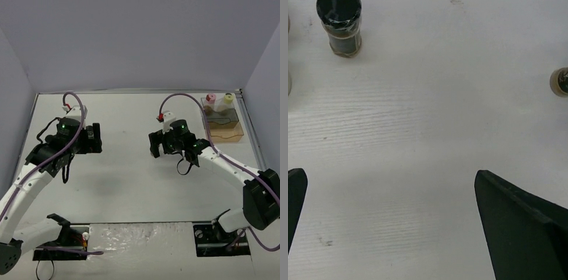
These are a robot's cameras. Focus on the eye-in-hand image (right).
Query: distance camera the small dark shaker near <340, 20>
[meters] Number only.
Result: 0.251
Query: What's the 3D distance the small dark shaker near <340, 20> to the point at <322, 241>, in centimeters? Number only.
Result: 25.3
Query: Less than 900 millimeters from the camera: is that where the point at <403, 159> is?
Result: Yes
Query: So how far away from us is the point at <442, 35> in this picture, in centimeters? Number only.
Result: 37.9
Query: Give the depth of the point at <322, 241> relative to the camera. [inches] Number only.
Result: 13.2
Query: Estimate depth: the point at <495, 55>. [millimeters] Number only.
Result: 394
